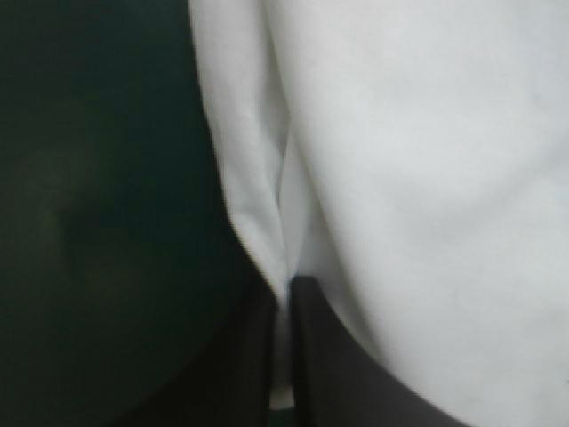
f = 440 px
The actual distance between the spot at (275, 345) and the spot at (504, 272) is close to 68 millimetres.
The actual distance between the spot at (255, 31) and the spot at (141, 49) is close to 25 millimetres.
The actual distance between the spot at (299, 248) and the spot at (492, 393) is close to 78 millimetres.
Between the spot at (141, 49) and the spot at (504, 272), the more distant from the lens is the spot at (504, 272).
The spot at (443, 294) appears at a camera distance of 122 millimetres.
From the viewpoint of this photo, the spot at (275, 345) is 111 millimetres away.
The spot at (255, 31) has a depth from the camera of 97 millimetres.
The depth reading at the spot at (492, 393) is 134 millimetres.
